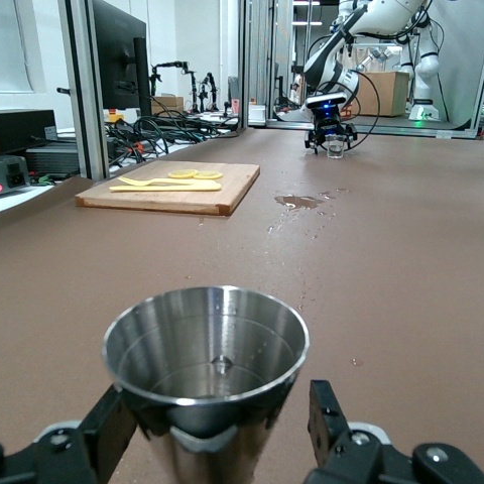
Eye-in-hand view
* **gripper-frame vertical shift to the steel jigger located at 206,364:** up 33 mm
